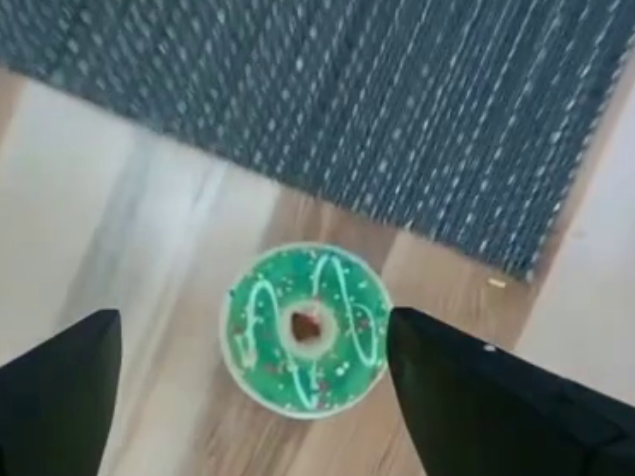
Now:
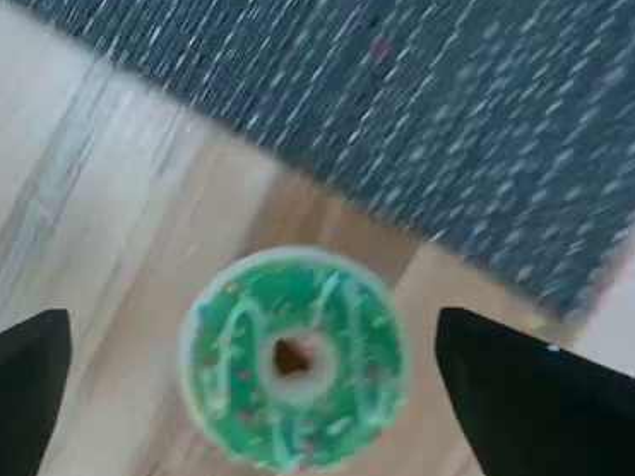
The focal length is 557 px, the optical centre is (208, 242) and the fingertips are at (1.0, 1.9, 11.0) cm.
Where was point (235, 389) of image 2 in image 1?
[261, 347]
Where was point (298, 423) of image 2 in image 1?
[313, 370]
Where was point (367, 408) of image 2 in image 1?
[364, 353]
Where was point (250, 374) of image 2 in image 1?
[272, 335]
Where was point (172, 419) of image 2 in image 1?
[221, 392]
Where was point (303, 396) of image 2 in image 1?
[315, 350]
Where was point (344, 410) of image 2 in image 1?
[346, 355]
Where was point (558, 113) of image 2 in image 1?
[488, 122]
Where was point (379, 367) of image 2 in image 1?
[369, 319]
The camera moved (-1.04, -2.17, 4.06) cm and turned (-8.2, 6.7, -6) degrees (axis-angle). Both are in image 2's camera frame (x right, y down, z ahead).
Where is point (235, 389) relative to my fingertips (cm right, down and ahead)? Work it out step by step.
Same point in image 1: (261, 347)
Lens distortion: small
Without the rotation = (261, 347) rotated by (8.2, -6.7, 6) degrees = (188, 267)
Disparity in y = 267 - 389 = -122 px
Pixels from centre = 267 - 242 = 25 px
Depth = (focal length * move down - pixels from centre * move ahead) / disparity = (557 * (-2.17) - 25 * 4.06) / (-122) = (-1208.69 - 101.5) / (-122) = -1310.19 / (-122) = 10.7 cm
Right of the camera = (x - centre x) * depth / focal length = (235 - 208) * 10.7 / 557 = 0.5 cm
Down from the camera = (y - centre y) * depth / focal length = (389 - 242) * 10.7 / 557 = 2.8 cm
From the fingertips = (right, down, depth) - fingertips = (0.5, 2.8, 10.7) - (1.0, 1.9, 11.0) = (-0.5, 0.9, -0.3) cm
Between the fingers? yes
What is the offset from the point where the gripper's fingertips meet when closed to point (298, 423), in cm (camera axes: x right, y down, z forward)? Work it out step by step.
Same point in image 1: (313, 370)
Lens distortion: small
Without the rotation = (313, 370) rotated by (8.2, -6.7, 6) degrees = (236, 294)
Disparity in y = 294 - 423 = -129 px
Pixels from centre = 294 - 242 = 52 px
Depth = (focal length * move down - pixels from centre * move ahead) / disparity = (557 * (-2.17) - 52 * 4.06) / (-129) = (-1208.69 - 211.12) / (-129) = -1419.81 / (-129) = 11.0 cm
Right of the camera = (x - centre x) * depth / focal length = (298 - 208) * 11.0 / 557 = 1.8 cm
Down from the camera = (y - centre y) * depth / focal length = (423 - 242) * 11.0 / 557 = 3.6 cm
From the fingertips = (right, down, depth) - fingertips = (1.8, 3.6, 11.0) - (1.0, 1.9, 11.0) = (0.8, 1.7, 0.0) cm
Between the fingers? maybe
